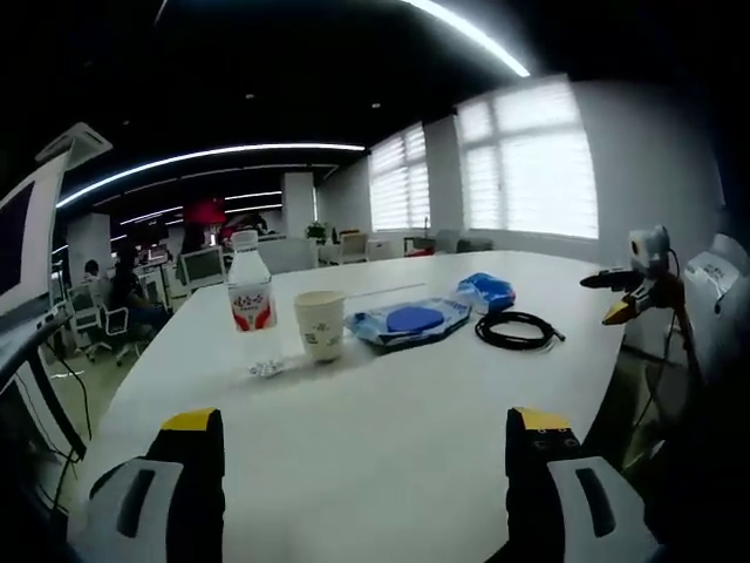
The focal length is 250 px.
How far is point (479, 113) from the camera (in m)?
2.223
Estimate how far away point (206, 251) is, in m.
2.056
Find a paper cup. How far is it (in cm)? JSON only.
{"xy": [319, 310], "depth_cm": 29.5}
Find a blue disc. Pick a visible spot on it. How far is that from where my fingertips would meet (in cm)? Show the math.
Where the fingertips would meet: pixel (364, 393), depth ≈ 12.4 cm
Blue disc: pixel (410, 319), depth ≈ 41.6 cm
Forward = object depth - fingertip depth = 41.6 - 12.4 = 29.2 cm
Right of the fingertips ≈ 7.2 cm
Down from the fingertips ≈ -1.4 cm
Total distance = √(forward² + right² + down²) = √(29.2² + 7.2² + (-1.4)²) = 30.1 cm
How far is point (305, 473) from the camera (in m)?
0.152
